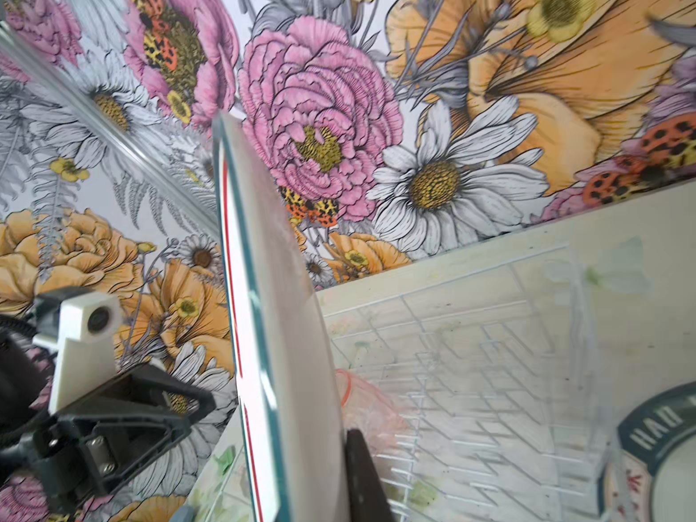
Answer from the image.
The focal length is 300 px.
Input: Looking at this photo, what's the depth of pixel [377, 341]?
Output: Depth: 57.0 centimetres.
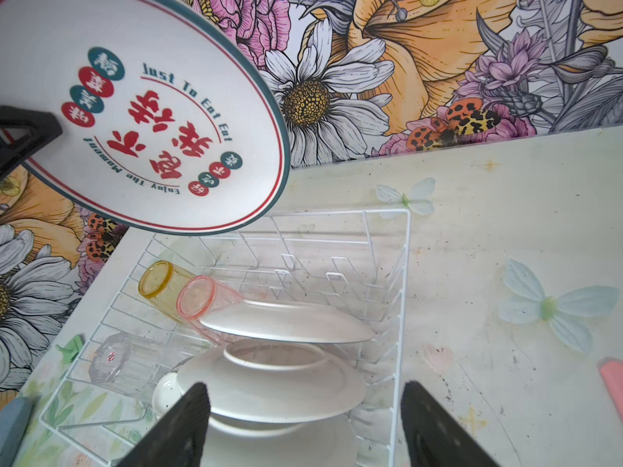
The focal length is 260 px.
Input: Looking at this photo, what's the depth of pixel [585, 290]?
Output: Depth: 31.0 centimetres.
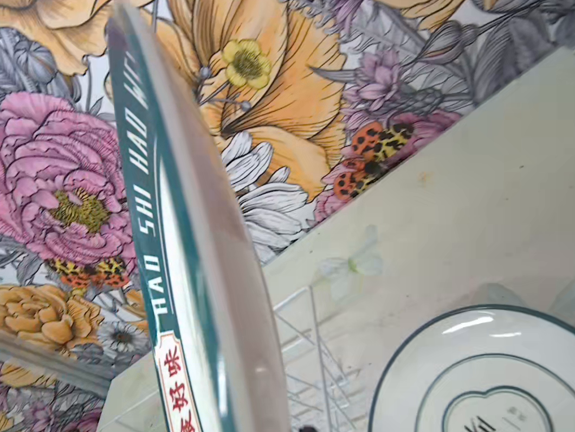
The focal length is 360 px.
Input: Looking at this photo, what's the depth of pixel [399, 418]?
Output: Depth: 32.1 centimetres.
